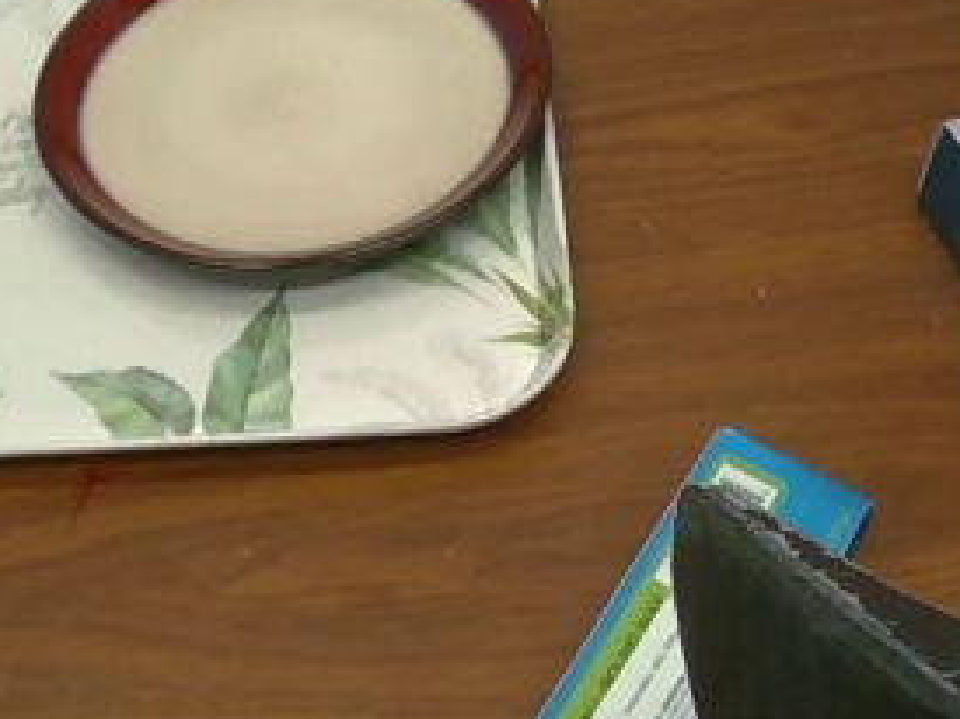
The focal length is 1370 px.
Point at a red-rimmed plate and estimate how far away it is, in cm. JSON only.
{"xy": [294, 92], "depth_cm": 54.7}
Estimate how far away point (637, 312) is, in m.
0.48
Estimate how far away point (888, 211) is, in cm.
49.4
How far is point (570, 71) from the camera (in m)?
0.56
